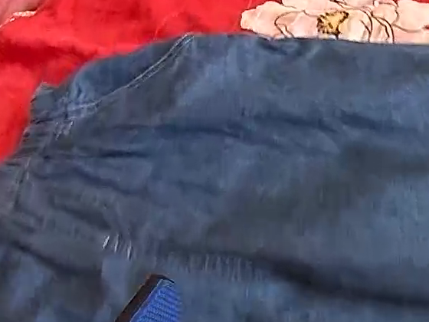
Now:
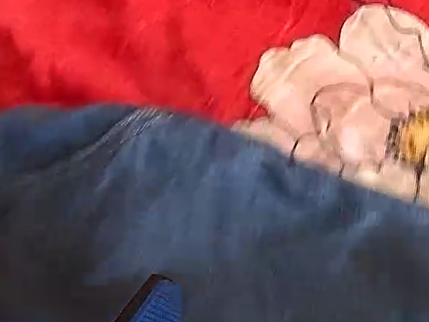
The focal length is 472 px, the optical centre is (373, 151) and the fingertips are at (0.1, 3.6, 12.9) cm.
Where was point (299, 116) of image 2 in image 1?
[269, 29]
